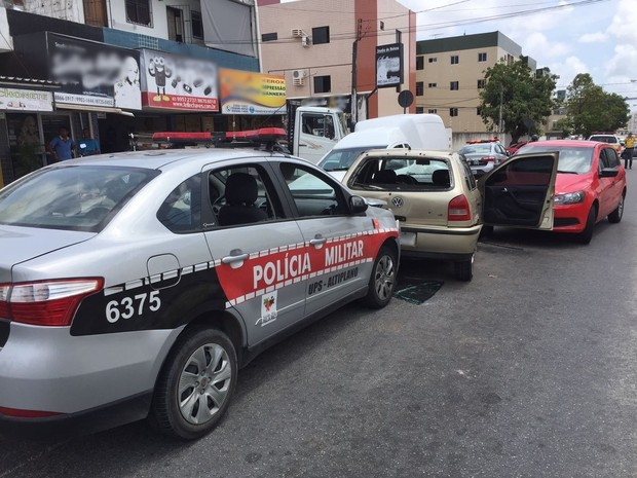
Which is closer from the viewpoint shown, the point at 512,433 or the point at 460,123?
the point at 512,433

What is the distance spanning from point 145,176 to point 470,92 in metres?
61.5

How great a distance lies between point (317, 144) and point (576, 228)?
905cm

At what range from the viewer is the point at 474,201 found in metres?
6.45

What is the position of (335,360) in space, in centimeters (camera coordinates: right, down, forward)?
(14, 99, 428)

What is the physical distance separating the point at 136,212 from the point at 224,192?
1230mm

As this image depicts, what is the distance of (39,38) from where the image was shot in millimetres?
12258

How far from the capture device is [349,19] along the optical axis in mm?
38375

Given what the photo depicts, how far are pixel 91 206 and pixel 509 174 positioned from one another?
6617 mm

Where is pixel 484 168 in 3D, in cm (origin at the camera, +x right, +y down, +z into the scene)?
(627, -268, 1972)

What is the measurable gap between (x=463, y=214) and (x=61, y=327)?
4720 millimetres

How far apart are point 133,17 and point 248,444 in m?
16.5

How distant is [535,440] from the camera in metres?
3.10

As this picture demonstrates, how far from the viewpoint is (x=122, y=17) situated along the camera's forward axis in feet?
52.1

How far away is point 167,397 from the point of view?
2.86 meters

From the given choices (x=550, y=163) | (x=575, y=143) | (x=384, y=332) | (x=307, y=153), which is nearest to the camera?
(x=384, y=332)

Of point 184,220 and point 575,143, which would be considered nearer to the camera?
point 184,220

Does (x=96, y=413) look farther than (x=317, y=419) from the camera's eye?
No

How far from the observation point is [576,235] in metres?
8.82

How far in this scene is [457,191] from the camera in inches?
242

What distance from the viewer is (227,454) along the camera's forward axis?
2.99 meters

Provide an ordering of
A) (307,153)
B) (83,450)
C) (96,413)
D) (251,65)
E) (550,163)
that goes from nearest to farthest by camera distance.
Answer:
(96,413)
(83,450)
(550,163)
(307,153)
(251,65)

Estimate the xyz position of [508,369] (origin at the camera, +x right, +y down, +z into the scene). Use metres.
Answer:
(1.48, 1.02, 4.07)
